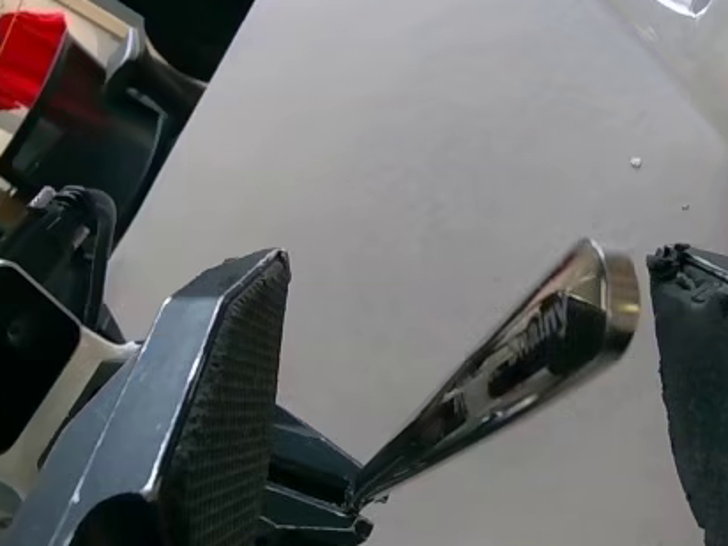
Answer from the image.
<question>Which is further into the scene, the spot at pixel (433, 315) or the spot at pixel (695, 205)?</question>
<answer>the spot at pixel (433, 315)</answer>
<question>What is the distance between the camera and the spot at pixel (241, 276)? I need it in centimeters.</question>
<answer>approx. 8.8 cm</answer>
<question>What's the distance between the spot at pixel (695, 205) and the spot at pixel (433, 315)? I need it in centimeters.</question>
<answer>approx. 10.4 cm</answer>
<question>I'm trying to tell which is farther from the camera, the spot at pixel (403, 297) or the spot at pixel (612, 108).</question>
<answer>the spot at pixel (403, 297)</answer>
<question>Estimate the camera's range to the spot at pixel (479, 124). I need it in centimeters.</question>
<answer>approx. 28.4 cm</answer>
<question>What depth does the camera see the spot at pixel (366, 499) at? I need it in centimeters.</question>
<answer>approx. 14.1 cm</answer>
<question>Calculate the distance from the spot at pixel (479, 124) to the spot at pixel (241, 276). I need it in centimeters.</question>
<answer>approx. 21.5 cm</answer>
